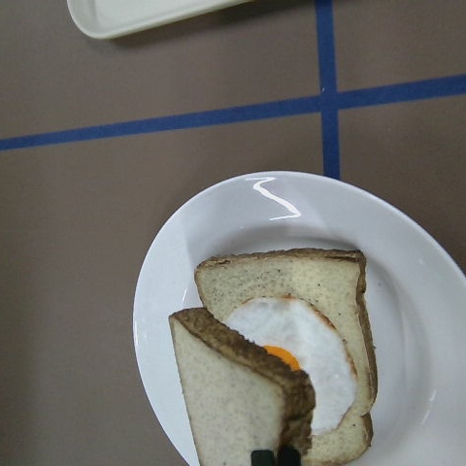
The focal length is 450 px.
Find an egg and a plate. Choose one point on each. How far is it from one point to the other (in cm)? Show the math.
Egg: at (293, 332), depth ≈ 26.5 cm
Plate: at (436, 413), depth ≈ 24.5 cm
Difference across the image ≈ 8.5 cm
Depth difference = 26.5 − 24.5 = 2.0 cm
Total distance = √(difference across the image² + depth difference²) = √(8.5² + 2.0²) = 8.7 cm
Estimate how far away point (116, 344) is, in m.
0.371
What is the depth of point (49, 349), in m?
0.413
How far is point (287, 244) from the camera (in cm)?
27.3
